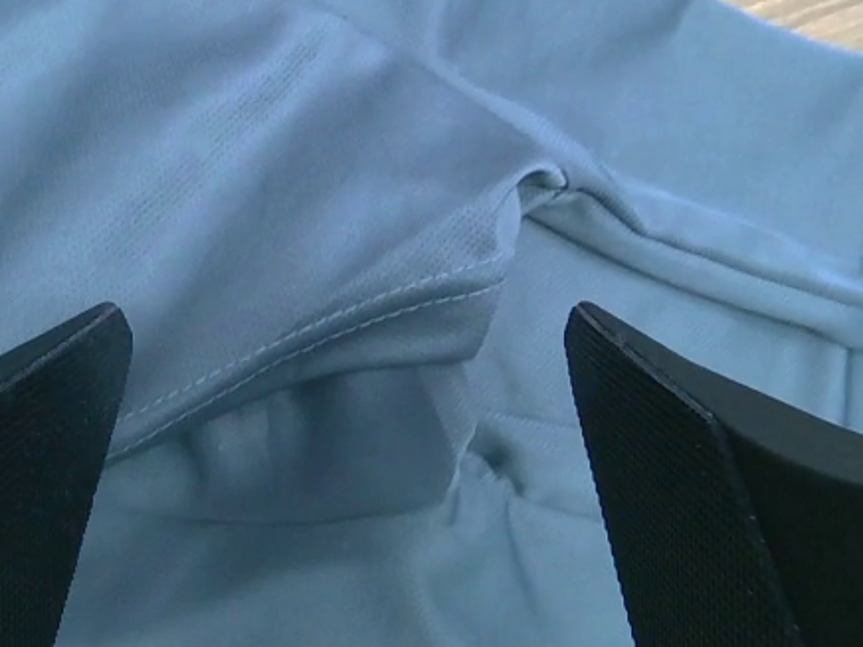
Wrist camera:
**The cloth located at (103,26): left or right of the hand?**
left

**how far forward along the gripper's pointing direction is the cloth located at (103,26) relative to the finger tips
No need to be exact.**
72mm

